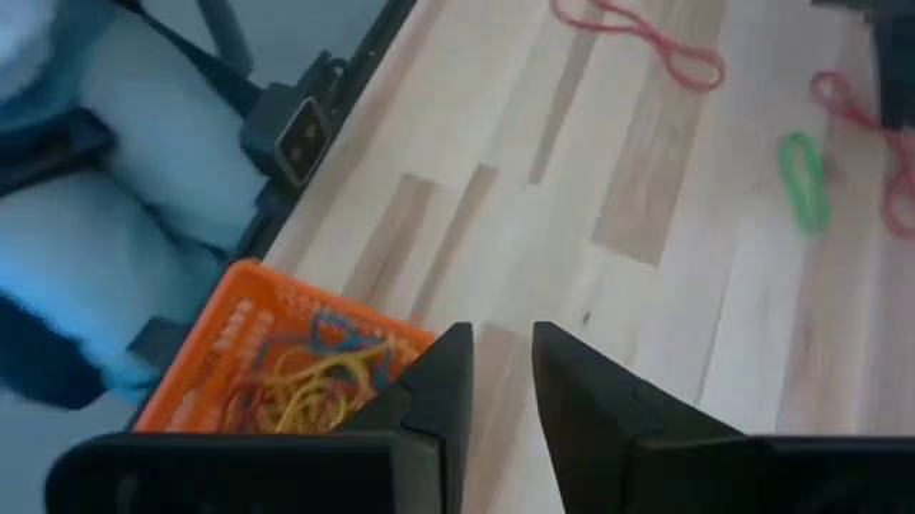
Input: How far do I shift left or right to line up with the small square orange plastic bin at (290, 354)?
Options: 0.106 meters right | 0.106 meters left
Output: 0.106 meters left
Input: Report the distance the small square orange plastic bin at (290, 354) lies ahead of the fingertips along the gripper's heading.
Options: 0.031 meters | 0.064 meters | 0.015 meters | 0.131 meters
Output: 0.131 meters
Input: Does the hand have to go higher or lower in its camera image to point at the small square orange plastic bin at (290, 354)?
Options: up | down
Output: down
